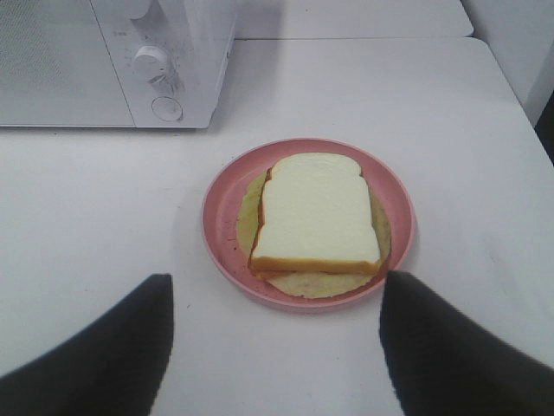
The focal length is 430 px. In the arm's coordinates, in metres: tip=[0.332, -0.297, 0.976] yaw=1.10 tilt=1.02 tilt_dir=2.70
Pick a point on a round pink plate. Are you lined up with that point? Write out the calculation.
Round pink plate: pixel (221, 225)
Going straight down, the gripper lands: below the picture
Offset right in the picture ≈ -0.061 m
Offset up in the picture ≈ 0.195 m
Picture right, in the arm's axes = (cos(yaw), sin(yaw)) = (cos(1.10), sin(1.10)) = (0.454, 0.891)
Picture up, in the arm's axes = (-sin(yaw), cos(yaw)) = (-0.891, 0.454)
Move = offset right × picture right + offset up × picture up = -0.061 × (0.454, 0.891) + 0.195 × (-0.891, 0.454) = (-0.201, 0.034) m
Goal = tip + move = (0.332, -0.297) + (-0.201, 0.034) = (0.131, -0.263) m
Length of the move = √((-0.201)² + 0.034²) = 0.204 m
Lined up (within 0.02 m)? 0.204 ≥ 0.02, so no
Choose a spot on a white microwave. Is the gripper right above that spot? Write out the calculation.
White microwave: pixel (164, 51)
Going straight down, the gripper lands: below the picture
Offset right in the picture ≈ -0.121 m
Offset up in the picture ≈ 0.349 m
Picture right, in the arm's axes = (cos(yaw), sin(yaw)) = (cos(1.10), sin(1.10)) = (0.454, 0.891)
Picture up, in the arm's axes = (-sin(yaw), cos(yaw)) = (-0.891, 0.454)
Move = offset right × picture right + offset up × picture up = -0.121 × (0.454, 0.891) + 0.349 × (-0.891, 0.454) = (-0.366, 0.051) m
Goal = tip + move = (0.332, -0.297) + (-0.366, 0.051) = (-0.034, -0.246) m
Length of the move = √((-0.366)² + 0.051²) = 0.370 m
Lined up (within 0.02 m)? 0.370 ≥ 0.02, so no
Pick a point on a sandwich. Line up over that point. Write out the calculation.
Sandwich: pixel (315, 211)
Going straight down, the gripper lands: below the picture
Offset right in the picture ≈ 0.032 m
Offset up in the picture ≈ 0.180 m
Picture right, in the arm's axes = (cos(yaw), sin(yaw)) = (cos(1.10), sin(1.10)) = (0.454, 0.891)
Picture up, in the arm's axes = (-sin(yaw), cos(yaw)) = (-0.891, 0.454)
Move = offset right × picture right + offset up × picture up = 0.032 × (0.454, 0.891) + 0.180 × (-0.891, 0.454) = (-0.146, 0.110) m
Goal = tip + move = (0.332, -0.297) + (-0.146, 0.110) = (0.186, -0.187) m
Length of the move = √((-0.146)² + 0.110²) = 0.183 m
Lined up already (within 0.02 m)? 0.183 ≥ 0.02, so no
